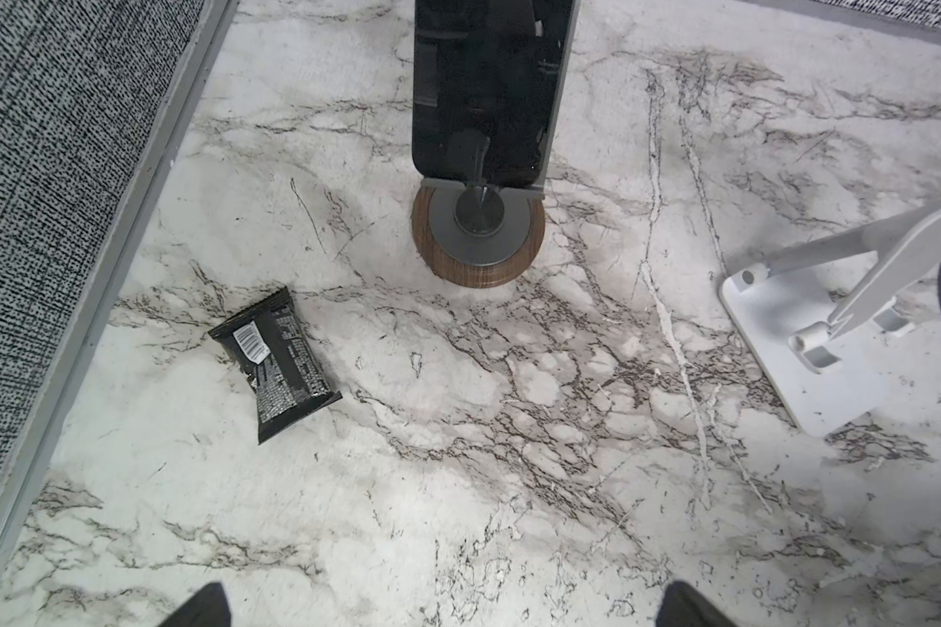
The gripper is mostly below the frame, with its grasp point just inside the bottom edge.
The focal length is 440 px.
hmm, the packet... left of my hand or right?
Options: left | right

left

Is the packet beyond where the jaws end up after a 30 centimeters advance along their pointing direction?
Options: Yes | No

No

